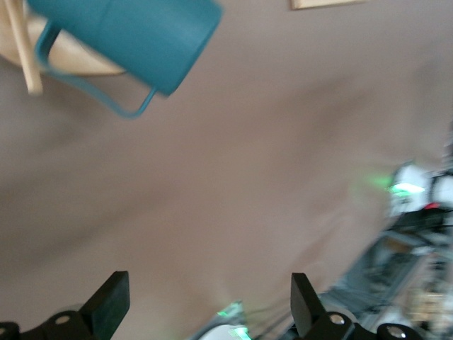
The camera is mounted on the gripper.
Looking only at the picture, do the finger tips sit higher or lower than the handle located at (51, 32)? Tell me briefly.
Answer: The finger tips are lower in the picture.
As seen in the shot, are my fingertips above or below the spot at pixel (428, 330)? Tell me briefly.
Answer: In the shot, the fingertips are above the spot at pixel (428, 330).
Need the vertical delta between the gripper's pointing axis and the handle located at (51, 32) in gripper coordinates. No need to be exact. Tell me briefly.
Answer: Looks like 17 centimeters up.
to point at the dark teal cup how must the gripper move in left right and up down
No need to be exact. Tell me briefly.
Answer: Slide 3 centimeters left and 15 centimeters up.
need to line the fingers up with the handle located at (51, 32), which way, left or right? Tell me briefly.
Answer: Pretty sure it's left.
